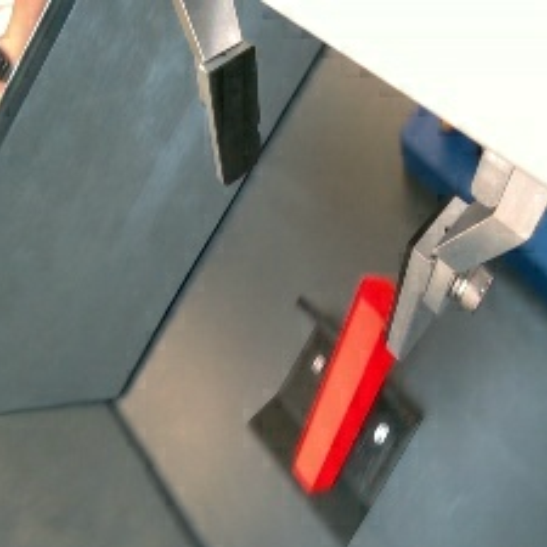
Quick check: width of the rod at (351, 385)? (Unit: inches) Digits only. 1.5
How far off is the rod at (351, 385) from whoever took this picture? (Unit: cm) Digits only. 27.3
